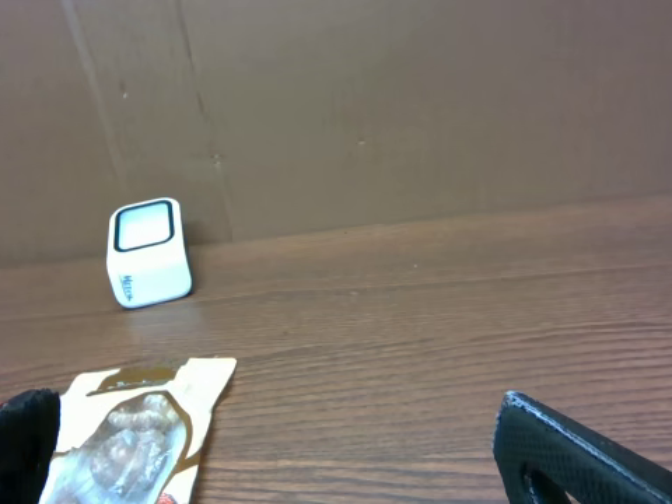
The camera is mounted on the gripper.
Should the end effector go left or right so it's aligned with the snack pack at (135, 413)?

left

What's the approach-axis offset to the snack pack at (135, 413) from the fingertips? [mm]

roughly 183 millimetres

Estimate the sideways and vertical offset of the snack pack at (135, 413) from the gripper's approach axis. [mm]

left: 104 millimetres; down: 179 millimetres

